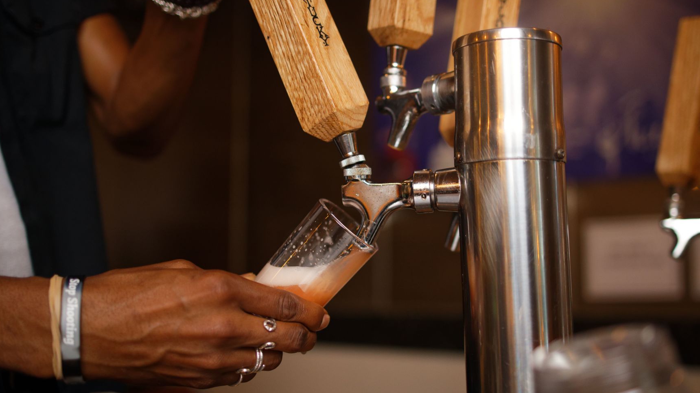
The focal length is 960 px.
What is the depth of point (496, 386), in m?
0.53
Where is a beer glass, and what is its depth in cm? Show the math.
Position in the image: (318, 255)
Opposite edges: (278, 287), (364, 222)
Span in pixels = sqrt((364 - 278)^2 + (287 - 222)^2) = 108 px
True span ≈ 7.0 cm
Depth = focal length * true span / span in pixels = 960 * 7.0 / 108 = 62.2 cm
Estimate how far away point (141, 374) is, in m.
0.59
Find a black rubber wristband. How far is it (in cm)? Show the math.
Position in the image: (71, 328)
Opposite edges: (71, 383), (72, 276)
Span in pixels = sqrt((72 - 71)^2 + (383 - 276)^2) = 107 px
True span ≈ 6.3 cm
Depth = focal length * true span / span in pixels = 960 * 6.3 / 107 = 56.5 cm
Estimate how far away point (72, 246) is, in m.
0.98
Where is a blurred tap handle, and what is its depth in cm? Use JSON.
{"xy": [690, 100], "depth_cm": 78.7}
